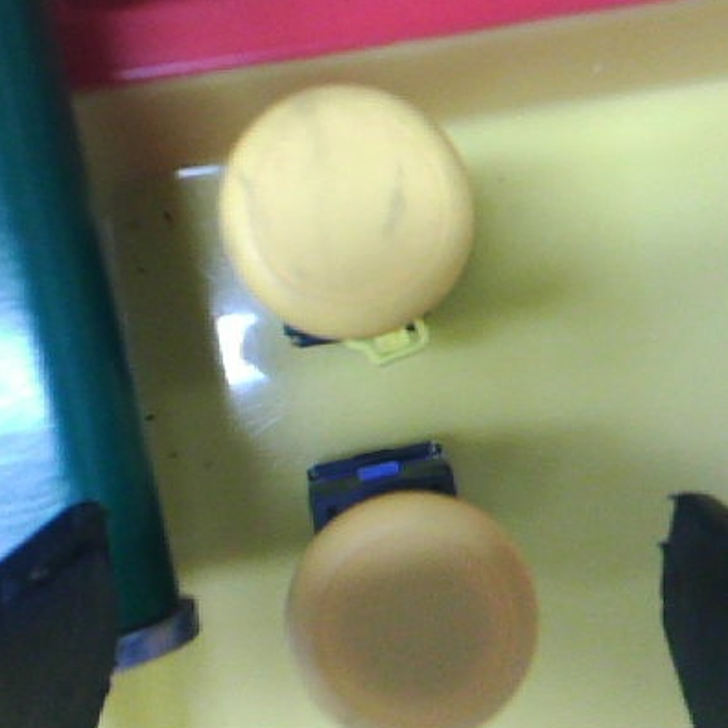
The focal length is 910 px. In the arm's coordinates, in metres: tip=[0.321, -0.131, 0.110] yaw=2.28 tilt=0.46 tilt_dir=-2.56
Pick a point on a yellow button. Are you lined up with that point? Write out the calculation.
Yellow button: at (347, 199)
Spot straight below the gripper: (402, 548)
Offset right in the picture: about -0.007 m
Offset up in the picture: about 0.052 m
Picture right, in the arm's axes = (cos(yaw), sin(yaw)) = (cos(2.28), sin(2.28)) = (-0.651, 0.759)
Picture up, in the arm's axes = (-sin(yaw), cos(yaw)) = (-0.759, -0.651)
Move = offset right * picture right + offset up * picture up = -0.007 * (-0.651, 0.759) + 0.052 * (-0.759, -0.651) = (-0.035, -0.039) m
Target = tip + move = (0.321, -0.131) + (-0.035, -0.039) = (0.286, -0.170) m
Length of the move = sqrt((-0.035)^2 + (-0.039)^2) = 0.052 m
Lined up (within 0.02 m)? 0.052 >= 0.02, so no
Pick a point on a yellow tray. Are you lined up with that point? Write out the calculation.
Yellow tray: at (719, 295)
Spot straight below the gripper: (402, 548)
Offset right in the picture: about 0.082 m
Offset up in the picture: about 0.046 m
Picture right, in the arm's axes = (cos(yaw), sin(yaw)) = (cos(2.28), sin(2.28)) = (-0.651, 0.759)
Picture up, in the arm's axes = (-sin(yaw), cos(yaw)) = (-0.759, -0.651)
Move = offset right * picture right + offset up * picture up = 0.082 * (-0.651, 0.759) + 0.046 * (-0.759, -0.651) = (-0.088, 0.032) m
Target = tip + move = (0.321, -0.131) + (-0.088, 0.032) = (0.233, -0.099) m
Length of the move = sqrt((-0.088)^2 + 0.032^2) = 0.094 m
Lined up (within 0.02 m)? 0.094 >= 0.02, so no
